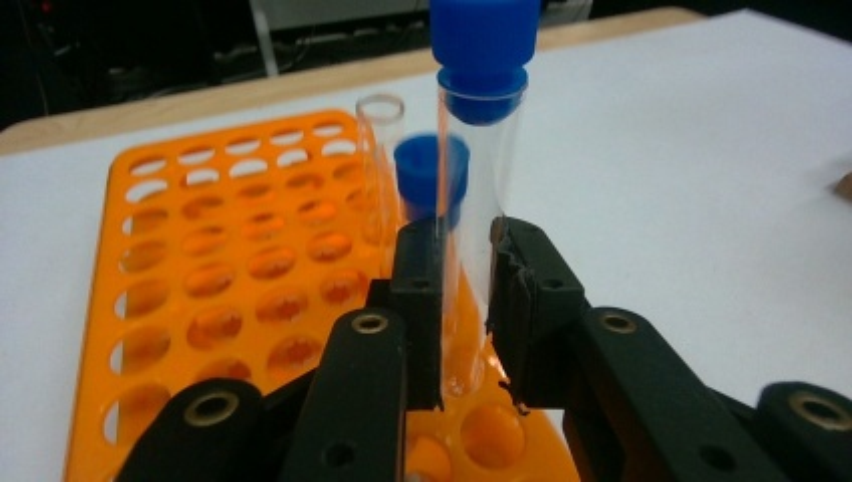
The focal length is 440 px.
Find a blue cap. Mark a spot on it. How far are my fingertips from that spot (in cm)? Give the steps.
Where the fingertips would meet: pixel (466, 266), depth ≈ 11.2 cm
Blue cap: pixel (483, 29), depth ≈ 5.6 cm
Ahead = object depth − fingertip depth = 5.6 − 11.2 = -5.6 cm
Right of the fingertips ≈ -0.3 cm
Down from the fingertips ≈ -3.4 cm
Distance = √(ahead² + right² + down²) = √((-5.6)² + (-0.3)² + (-3.4)²) = 6.6 cm
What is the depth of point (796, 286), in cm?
22.4
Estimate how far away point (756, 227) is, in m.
0.256
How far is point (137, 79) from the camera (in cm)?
166.9
